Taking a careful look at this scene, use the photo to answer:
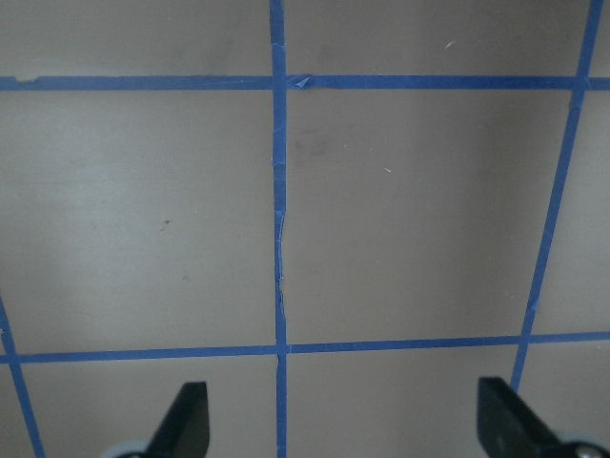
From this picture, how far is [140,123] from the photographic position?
333 mm

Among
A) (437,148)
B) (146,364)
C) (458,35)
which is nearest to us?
(458,35)

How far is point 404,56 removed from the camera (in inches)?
12.97

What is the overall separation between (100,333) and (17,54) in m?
0.233

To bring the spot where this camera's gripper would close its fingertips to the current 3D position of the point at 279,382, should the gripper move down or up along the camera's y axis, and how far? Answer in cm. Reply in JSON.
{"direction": "down", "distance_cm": 8.9}

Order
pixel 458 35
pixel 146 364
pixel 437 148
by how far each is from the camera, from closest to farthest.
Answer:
1. pixel 458 35
2. pixel 437 148
3. pixel 146 364

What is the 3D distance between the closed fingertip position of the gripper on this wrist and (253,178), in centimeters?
22.5

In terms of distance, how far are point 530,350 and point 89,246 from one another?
0.421 m

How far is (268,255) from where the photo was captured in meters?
0.380

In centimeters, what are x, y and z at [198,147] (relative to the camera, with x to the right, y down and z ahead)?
(-8.3, -6.4, 34.2)

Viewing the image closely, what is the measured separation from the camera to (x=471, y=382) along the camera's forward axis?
1.466ft

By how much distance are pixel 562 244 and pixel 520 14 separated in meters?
0.200

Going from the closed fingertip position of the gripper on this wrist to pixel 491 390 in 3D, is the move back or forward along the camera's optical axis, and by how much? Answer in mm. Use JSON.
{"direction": "back", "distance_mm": 26}

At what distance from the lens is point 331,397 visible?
440 mm

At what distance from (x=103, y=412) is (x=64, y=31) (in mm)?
338

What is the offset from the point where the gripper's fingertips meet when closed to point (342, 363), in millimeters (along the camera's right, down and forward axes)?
(23, 70, 266)

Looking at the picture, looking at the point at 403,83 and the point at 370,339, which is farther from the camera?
the point at 370,339

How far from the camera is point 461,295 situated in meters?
0.408

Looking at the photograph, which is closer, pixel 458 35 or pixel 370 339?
pixel 458 35

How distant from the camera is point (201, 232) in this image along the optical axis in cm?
36.8

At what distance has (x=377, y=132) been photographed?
34.8 centimetres

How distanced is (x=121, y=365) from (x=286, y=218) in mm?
210

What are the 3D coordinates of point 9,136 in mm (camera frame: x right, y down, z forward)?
(-222, -70, 329)

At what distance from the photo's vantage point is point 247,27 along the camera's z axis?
0.314 m

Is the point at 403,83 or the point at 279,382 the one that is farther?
the point at 279,382

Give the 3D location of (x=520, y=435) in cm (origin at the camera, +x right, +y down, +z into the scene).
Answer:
(5.6, 5.3, 11.4)

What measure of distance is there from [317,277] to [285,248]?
40 mm
